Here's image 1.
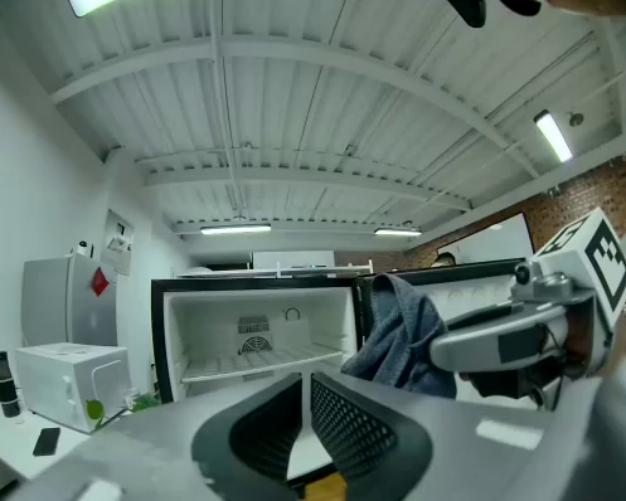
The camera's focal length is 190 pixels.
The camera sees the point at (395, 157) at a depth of 8 ft.
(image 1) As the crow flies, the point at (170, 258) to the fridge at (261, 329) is 12 ft.
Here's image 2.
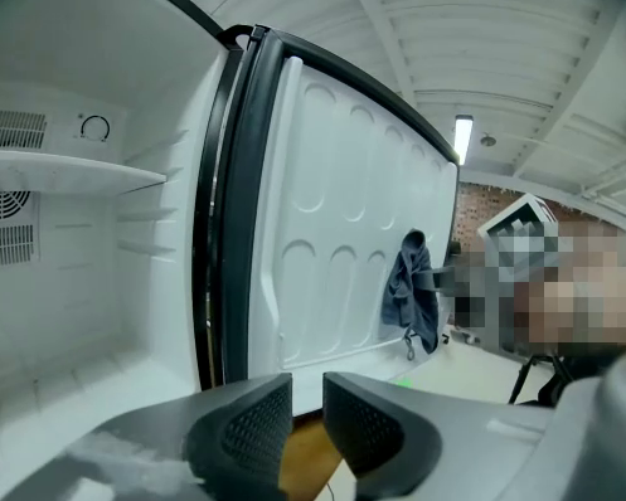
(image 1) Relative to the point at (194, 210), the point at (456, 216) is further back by 2 ft.
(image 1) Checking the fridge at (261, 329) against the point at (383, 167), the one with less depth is the fridge at (261, 329).
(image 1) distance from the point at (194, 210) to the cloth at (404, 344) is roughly 13 ft
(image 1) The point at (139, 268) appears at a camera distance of 6 ft.
